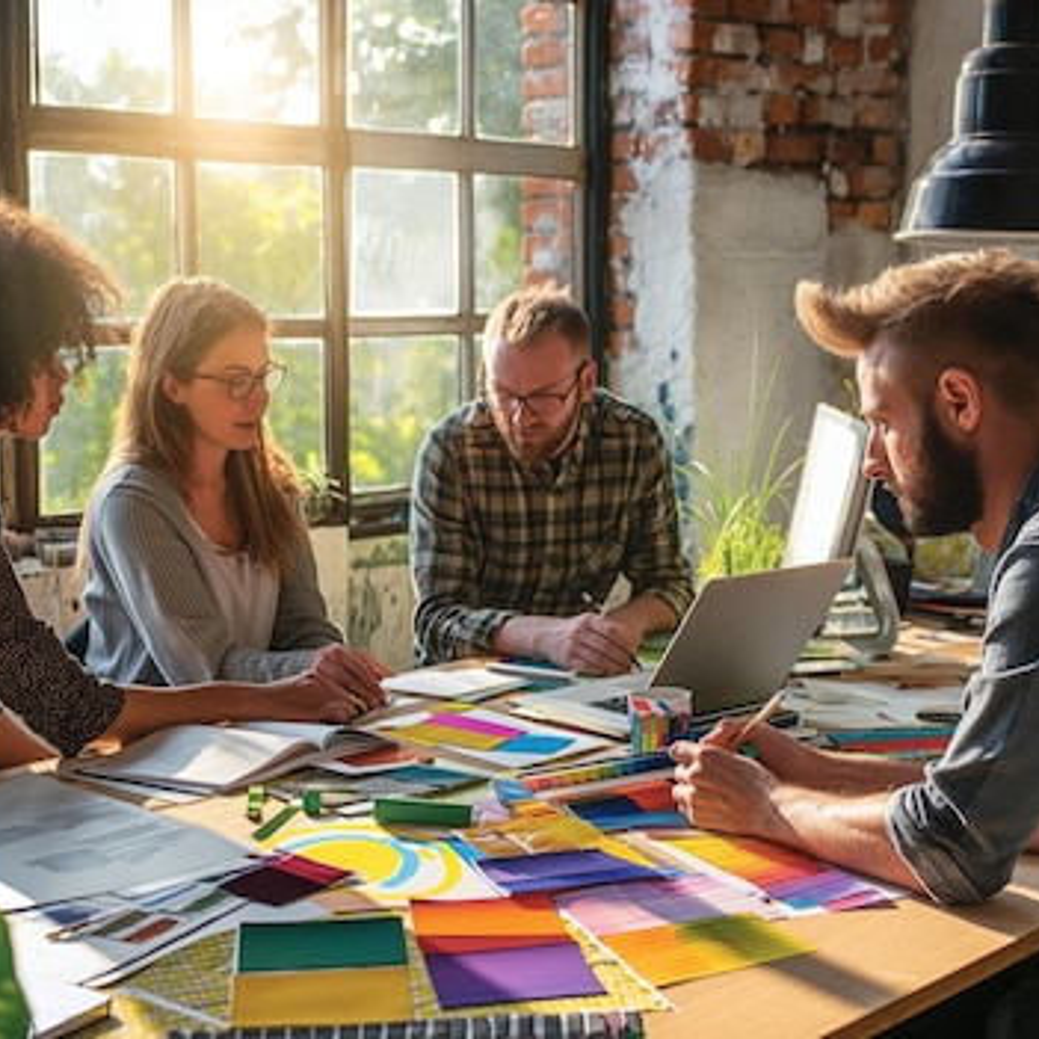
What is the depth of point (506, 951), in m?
1.49
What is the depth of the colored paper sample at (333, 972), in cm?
144.7
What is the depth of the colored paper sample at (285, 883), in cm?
168.7
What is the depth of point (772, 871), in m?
1.75
